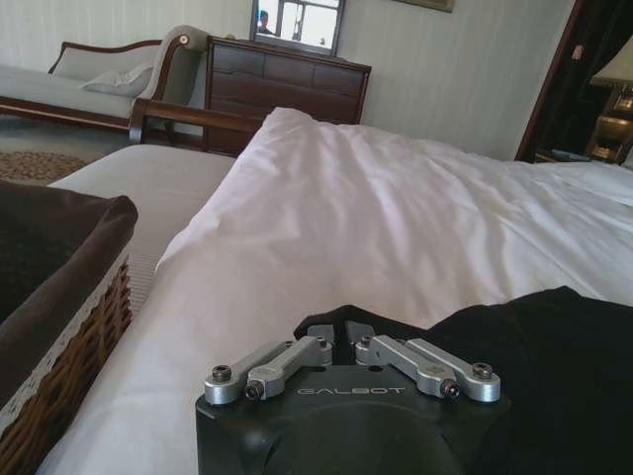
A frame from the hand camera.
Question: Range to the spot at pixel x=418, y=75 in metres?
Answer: 3.2 m

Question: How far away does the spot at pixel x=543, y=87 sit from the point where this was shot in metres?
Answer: 3.2 m

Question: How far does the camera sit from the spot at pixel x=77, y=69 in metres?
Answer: 2.9 m

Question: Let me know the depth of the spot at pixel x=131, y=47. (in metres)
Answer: 2.9 m

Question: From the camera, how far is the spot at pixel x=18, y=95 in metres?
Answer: 2.5 m

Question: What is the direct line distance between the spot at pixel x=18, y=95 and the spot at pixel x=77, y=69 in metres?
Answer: 0.6 m

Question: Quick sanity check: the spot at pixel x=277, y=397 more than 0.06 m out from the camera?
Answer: yes

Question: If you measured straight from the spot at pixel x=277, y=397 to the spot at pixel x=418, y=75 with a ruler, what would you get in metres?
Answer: 3.5 m

